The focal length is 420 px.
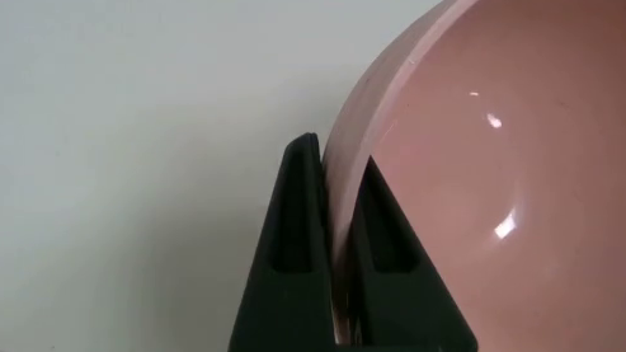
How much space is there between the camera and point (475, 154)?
15.6 centimetres

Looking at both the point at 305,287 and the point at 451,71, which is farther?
the point at 451,71

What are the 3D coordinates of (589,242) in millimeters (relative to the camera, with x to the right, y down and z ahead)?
(105, 25, 160)

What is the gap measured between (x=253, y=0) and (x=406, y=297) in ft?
1.012

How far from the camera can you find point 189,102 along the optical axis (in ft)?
0.846

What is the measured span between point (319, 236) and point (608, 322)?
132 millimetres

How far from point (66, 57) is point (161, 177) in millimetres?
99

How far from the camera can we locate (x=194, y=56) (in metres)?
0.278

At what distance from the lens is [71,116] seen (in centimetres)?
22.6

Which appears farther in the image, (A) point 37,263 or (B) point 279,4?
(B) point 279,4

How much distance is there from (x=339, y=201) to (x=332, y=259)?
0.012 metres

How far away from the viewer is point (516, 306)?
159 mm

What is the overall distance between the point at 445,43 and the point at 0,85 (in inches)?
9.14

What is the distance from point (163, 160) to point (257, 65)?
10.4cm

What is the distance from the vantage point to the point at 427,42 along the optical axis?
0.288 ft

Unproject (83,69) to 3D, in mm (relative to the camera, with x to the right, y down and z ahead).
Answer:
(-139, -65, 244)

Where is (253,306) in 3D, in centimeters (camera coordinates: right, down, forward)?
(-1.0, 2.2, 7.0)

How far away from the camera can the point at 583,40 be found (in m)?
0.134

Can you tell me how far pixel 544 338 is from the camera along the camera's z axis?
0.503 feet

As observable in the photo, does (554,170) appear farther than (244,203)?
No

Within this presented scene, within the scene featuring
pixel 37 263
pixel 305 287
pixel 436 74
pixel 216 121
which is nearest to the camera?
pixel 305 287

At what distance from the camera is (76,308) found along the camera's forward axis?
0.181 meters

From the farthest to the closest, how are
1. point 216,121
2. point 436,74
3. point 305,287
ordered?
point 216,121 → point 436,74 → point 305,287
